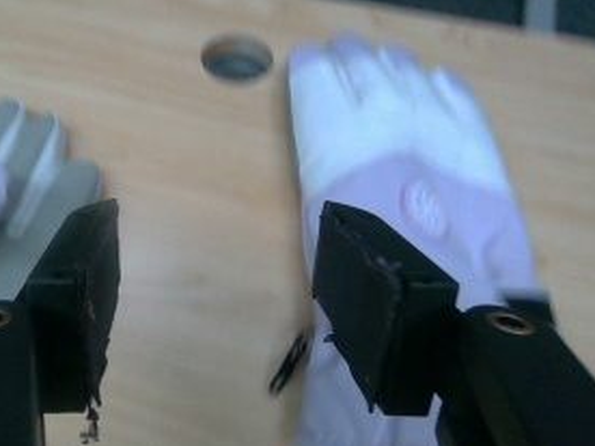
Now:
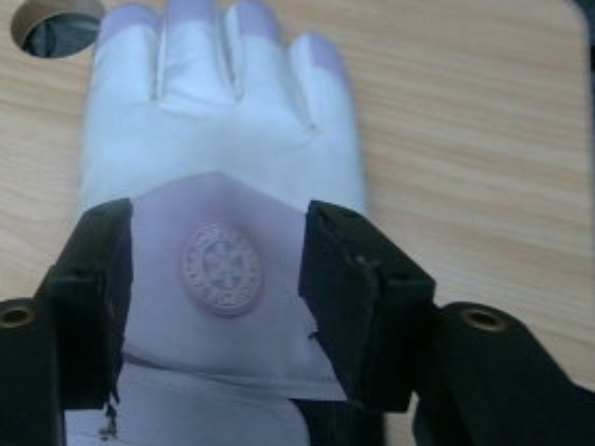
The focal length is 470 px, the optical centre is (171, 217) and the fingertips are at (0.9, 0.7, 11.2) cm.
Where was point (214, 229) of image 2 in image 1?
[418, 184]
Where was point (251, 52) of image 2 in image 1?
[409, 77]
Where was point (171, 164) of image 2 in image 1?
[377, 143]
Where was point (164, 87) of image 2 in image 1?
[358, 96]
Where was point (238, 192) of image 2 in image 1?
[426, 163]
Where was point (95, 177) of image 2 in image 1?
[320, 154]
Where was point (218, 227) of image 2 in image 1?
[420, 183]
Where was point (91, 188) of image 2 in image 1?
[317, 162]
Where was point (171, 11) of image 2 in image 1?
[342, 48]
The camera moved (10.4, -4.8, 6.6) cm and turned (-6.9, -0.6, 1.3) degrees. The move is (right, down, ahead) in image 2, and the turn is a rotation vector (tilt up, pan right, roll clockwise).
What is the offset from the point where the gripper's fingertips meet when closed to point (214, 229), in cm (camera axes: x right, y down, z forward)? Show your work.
Same point in image 1: (418, 184)
Lens distortion: small
With the camera's turn undone = (418, 184) rotated by (6.9, 0.6, -1.3) degrees = (427, 120)
Shift in x = 427 - 214 = 213 px
Pixels from centre = 427 - 171 = 256 px
Depth = (focal length * move right - pixels from centre * move ahead) / shift = (470 * 10.4 - 256 * 6.6) / 213 = (4888 - 1689.6) / 213 = 3198.4 / 213 = 15.0 cm
Right of the camera = (x - centre x) * depth / focal length = (214 - 171) * 15.0 / 470 = 1.4 cm
Down from the camera = (y - centre y) * depth / focal length = (229 - 217) * 15.0 / 470 = 0.4 cm
From the fingertips = (right, down, depth) - fingertips = (1.4, 0.4, 15.0) - (0.9, 0.7, 11.2) = (0.5, -0.3, 3.8) cm
Between the fingers? no
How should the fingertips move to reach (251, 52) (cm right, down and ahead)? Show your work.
Same point in image 1: (409, 77)
Lens distortion: small
With the camera's turn undone = (409, 77) rotated by (6.9, 0.6, -1.3) degrees = (422, 6)
Shift in x = 422 - 251 = 171 px
Pixels from centre = 422 - 171 = 251 px
Depth = (focal length * move right - pixels from centre * move ahead) / shift = (470 * 10.4 - 251 * 6.6) / 171 = (4888 - 1656.6) / 171 = 3231.4 / 171 = 18.9 cm
Right of the camera = (x - centre x) * depth / focal length = (251 - 171) * 18.9 / 470 = 3.2 cm
Down from the camera = (y - centre y) * depth / focal length = (52 - 217) * 18.9 / 470 = -6.6 cm
From the fingertips = (right, down, depth) - fingertips = (3.2, -6.6, 18.9) - (0.9, 0.7, 11.2) = (2.3, -7.3, 7.7) cm
Between the fingers? no
